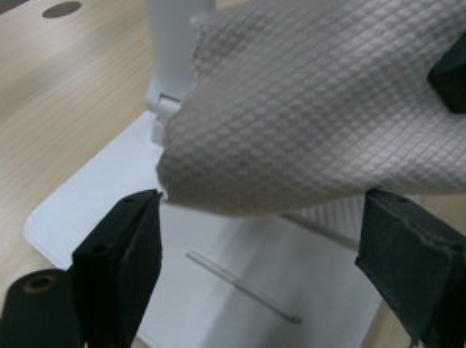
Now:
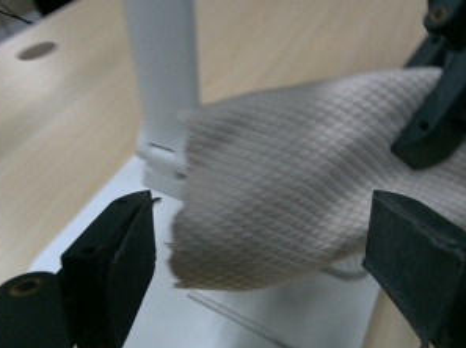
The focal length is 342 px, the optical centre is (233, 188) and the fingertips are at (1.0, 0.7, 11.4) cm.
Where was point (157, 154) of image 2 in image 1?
[167, 105]
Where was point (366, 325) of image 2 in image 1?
[378, 301]
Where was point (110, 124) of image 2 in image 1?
[126, 82]
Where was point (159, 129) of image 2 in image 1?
[170, 76]
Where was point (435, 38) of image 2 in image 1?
out of view
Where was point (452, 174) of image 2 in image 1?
out of view
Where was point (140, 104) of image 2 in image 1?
[152, 49]
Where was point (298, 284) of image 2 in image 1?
[304, 248]
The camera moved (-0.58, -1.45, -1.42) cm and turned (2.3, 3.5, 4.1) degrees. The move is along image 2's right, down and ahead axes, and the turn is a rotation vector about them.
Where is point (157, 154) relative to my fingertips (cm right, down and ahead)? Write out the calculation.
In image 1: (167, 105)
Lens distortion: small
Corrected for the turn = (167, 105) rotated by (-2.3, -3.5, -4.1) degrees = (140, 124)
Parallax in y = 124 − 154 = -30 px
Pixels from centre = 124 − 188 = -64 px
Depth = (focal length × move down − pixels from centre × move ahead) ÷ parallax = (342 × (-1.45) − (-64) × (-1.42)) ÷ (-30) = (-495.9 − 90.88) ÷ (-30) = -586.78 ÷ (-30) = 19.6 cm
Right of the camera = (x − centre x) × depth ÷ focal length = (157 − 233) × 19.6 ÷ 342 = -4.4 cm
Down from the camera = (y − centre y) × depth ÷ focal length = (154 − 188) × 19.6 ÷ 342 = -1.9 cm
From the fingertips = (right, down, depth) − fingertips = (-4.4, -1.9, 19.6) − (1.0, 0.7, 11.4) = (-5.4, -2.6, 8.2) cm
Between the fingers? no
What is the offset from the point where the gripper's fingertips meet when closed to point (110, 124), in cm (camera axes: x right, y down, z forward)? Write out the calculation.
In image 1: (126, 82)
Lens distortion: small
Corrected for the turn = (126, 82) rotated by (-2.3, -3.5, -4.1) degrees = (97, 103)
Parallax in y = 103 − 124 = -21 px
Pixels from centre = 103 − 188 = -85 px
Depth = (focal length × move down − pixels from centre × move ahead) ÷ parallax = (342 × (-1.45) − (-85) × (-1.42)) ÷ (-21) = (-495.9 − 120.7) ÷ (-21) = -616.6 ÷ (-21) = 29.4 cm
Right of the camera = (x − centre x) × depth ÷ focal length = (110 − 233) × 29.4 ÷ 342 = -10.6 cm
Down from the camera = (y − centre y) × depth ÷ focal length = (124 − 188) × 29.4 ÷ 342 = -5.5 cm
From the fingertips = (right, down, depth) − fingertips = (-10.6, -5.5, 29.4) − (1.0, 0.7, 11.4) = (-11.6, -6.2, 18.0) cm
Between the fingers? no
